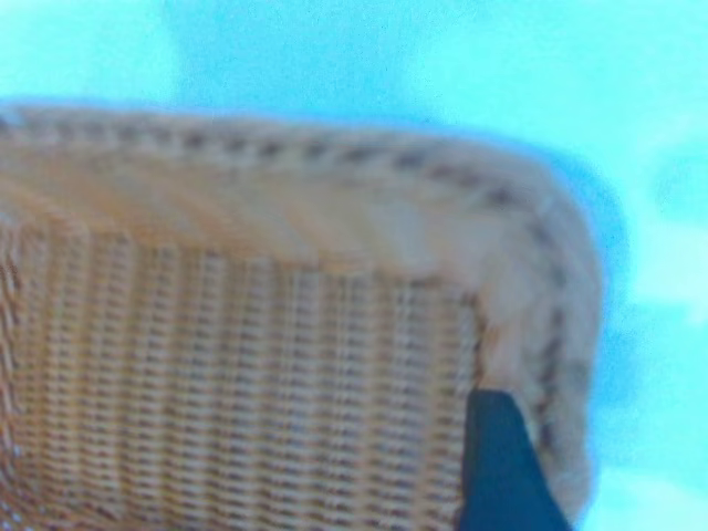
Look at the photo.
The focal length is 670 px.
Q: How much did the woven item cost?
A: Can't tell from the photo.
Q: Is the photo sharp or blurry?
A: Blurry.
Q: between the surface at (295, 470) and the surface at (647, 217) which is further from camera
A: the surface at (295, 470)
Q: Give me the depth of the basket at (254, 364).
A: 26.5 centimetres
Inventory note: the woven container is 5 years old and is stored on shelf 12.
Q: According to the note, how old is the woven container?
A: 5 years.
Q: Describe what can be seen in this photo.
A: A tan woven container with a rounded corner and a braided-looking rim is seen from above, and its inside looks empty apart from a dark finger-like shape at the lower edge. It sits on a bright cyan background with patches of shadow. The dark shape is probably part of the gripper.
